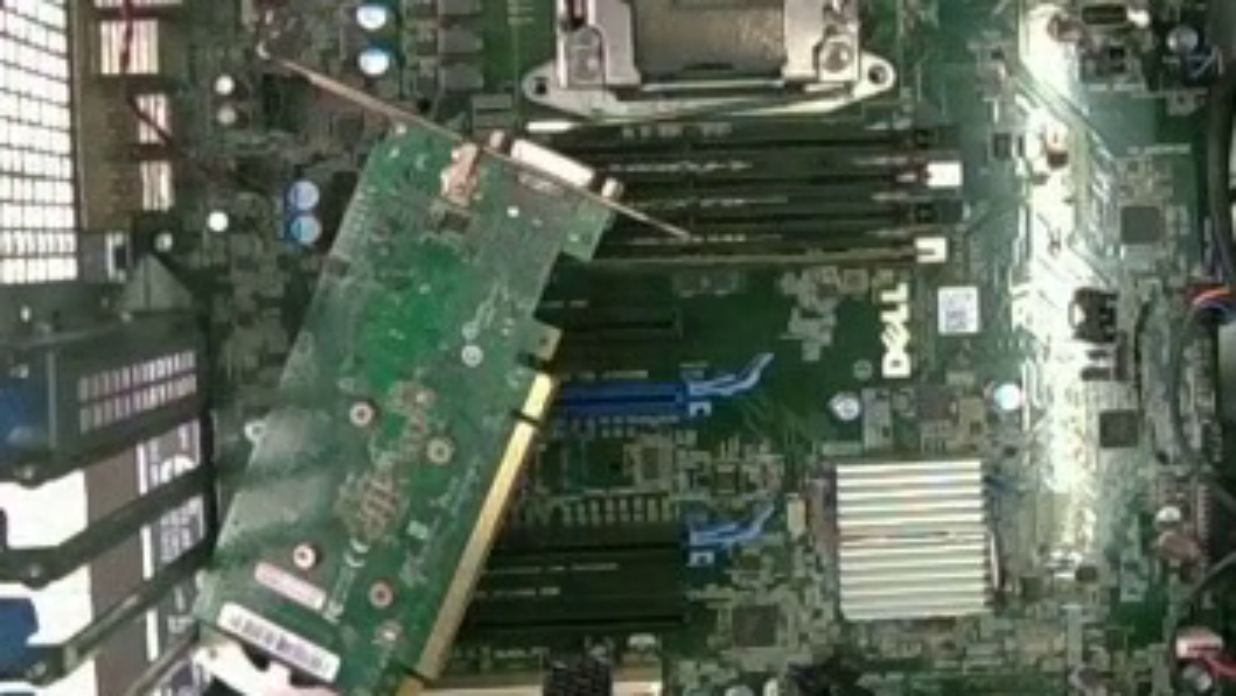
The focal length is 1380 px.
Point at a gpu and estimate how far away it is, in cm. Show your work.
Location: (386, 424)
Opposite edges: (298, 682), (507, 159)
Size in the image = sqrt((507 - 298)^2 + (682 - 159)^2) = 563 px
Physical size: about 14.7 cm
Distance = focal length * physical size / size in the image = 1380 * 14.7 / 563 = 36.0 cm
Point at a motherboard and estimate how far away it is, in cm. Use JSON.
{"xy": [1034, 131], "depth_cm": 38.9}
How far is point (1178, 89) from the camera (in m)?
0.39
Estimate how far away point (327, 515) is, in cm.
36.0
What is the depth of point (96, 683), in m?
0.30
